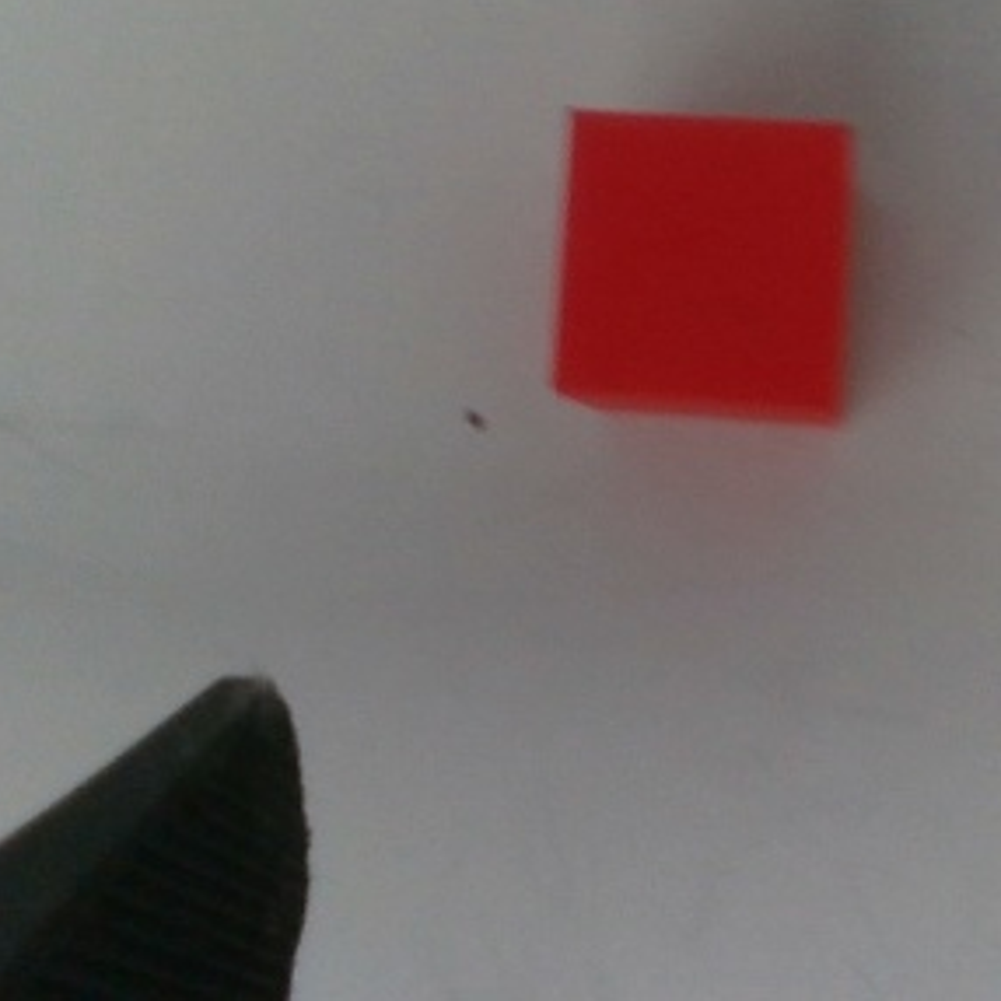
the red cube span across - 5.1 cm.
